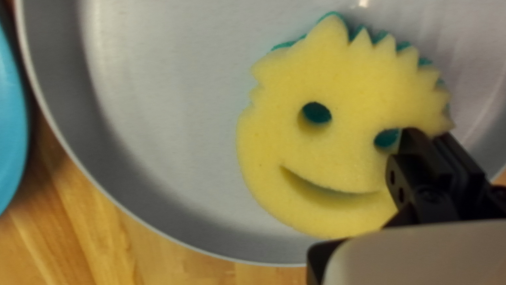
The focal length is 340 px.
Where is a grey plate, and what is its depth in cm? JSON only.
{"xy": [142, 52], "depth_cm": 17.0}
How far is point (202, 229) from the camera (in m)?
0.218
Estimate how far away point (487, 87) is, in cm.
19.0
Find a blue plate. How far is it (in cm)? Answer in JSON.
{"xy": [2, 108], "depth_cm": 17.9}
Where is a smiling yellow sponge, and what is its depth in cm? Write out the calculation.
Pixel: (349, 89)
Edge pixels: (273, 216), (392, 36)
Size in the image = √((392 - 273)² + (216 - 36)²) = 216 px
Physical size ≈ 10.0 cm
Depth = focal length × physical size / size in the image = 340 × 10.0 / 216 = 15.7 cm
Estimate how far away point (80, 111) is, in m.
0.174
